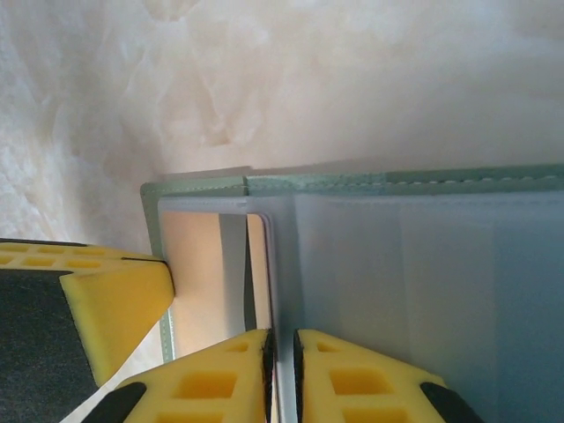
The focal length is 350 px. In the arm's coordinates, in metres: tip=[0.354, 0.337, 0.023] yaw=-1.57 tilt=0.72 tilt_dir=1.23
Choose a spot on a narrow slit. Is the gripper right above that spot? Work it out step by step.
Narrow slit: pixel (280, 353)
Where the gripper would land: (289, 342)
Offset right in the image ≈ -0.003 m
Offset up in the image ≈ -0.005 m
Image right, in the arm's axes = (cos(yaw), sin(yaw)) = (cos(-1.57), sin(-1.57)) = (0.001, -1.000)
Image up, in the arm's axes = (-sin(yaw), cos(yaw)) = (1.000, 0.001)
Move = offset right × image right + offset up × image up = -0.003 × (0.001, -1.000) + (-0.005) × (1.000, 0.001) = (-0.005, 0.003) m
Target = tip + move = (0.354, 0.337) + (-0.005, 0.003) = (0.349, 0.340) m
Distance to move = √((-0.005)² + 0.003²) = 0.006 m
Lined up (within 0.02 m)? 0.006 < 0.02, so yes
